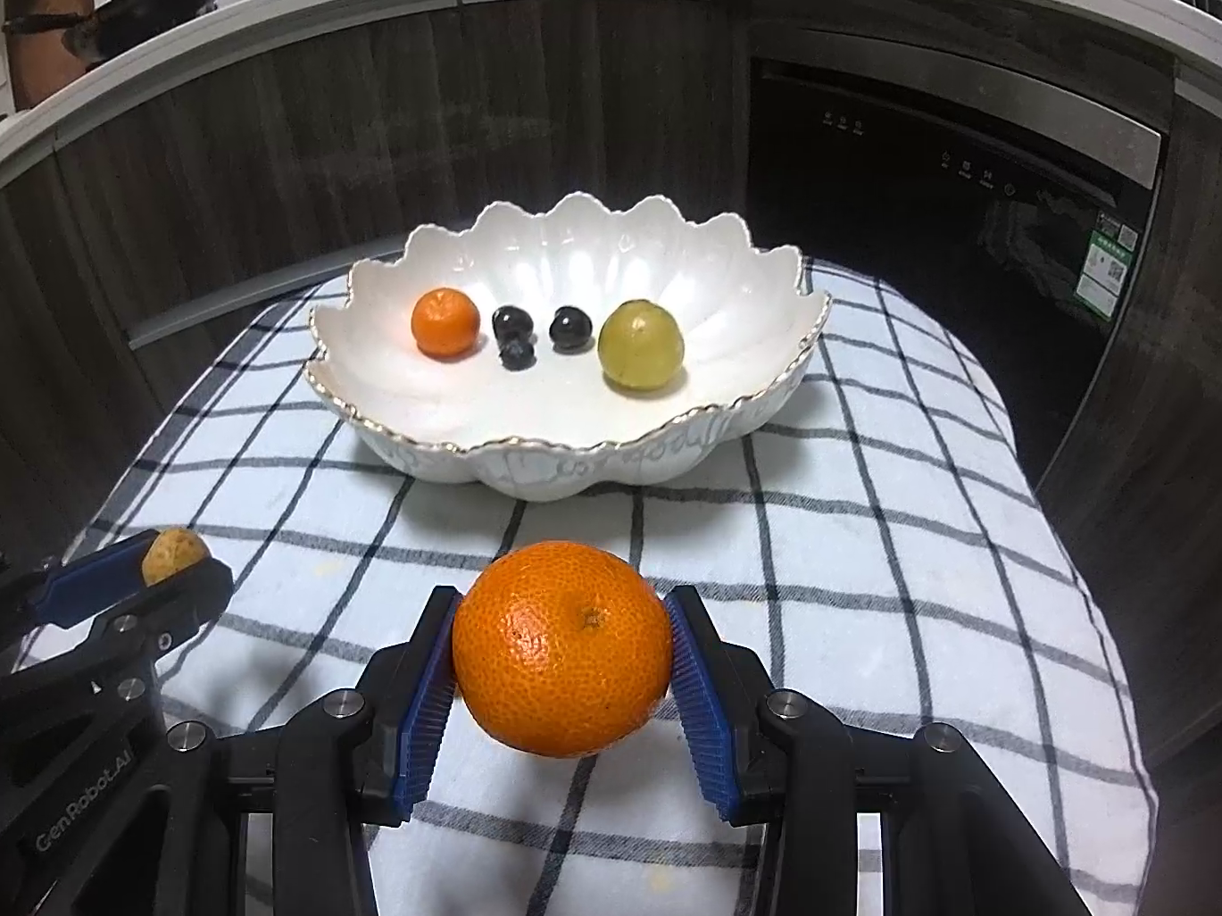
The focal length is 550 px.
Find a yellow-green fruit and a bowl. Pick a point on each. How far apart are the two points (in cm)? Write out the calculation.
Yellow-green fruit: at (642, 345), depth ≈ 28.5 cm
Bowl: at (518, 261), depth ≈ 39.4 cm
Difference across the image ≈ 11.5 cm
Depth difference = 39.4 − 28.5 = 10.9 cm
Total distance = √(difference across the image² + depth difference²) = √(11.5² + 10.9²) = 15.8 cm
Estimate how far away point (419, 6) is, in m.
0.501
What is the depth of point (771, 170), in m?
0.689
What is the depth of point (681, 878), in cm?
13.2
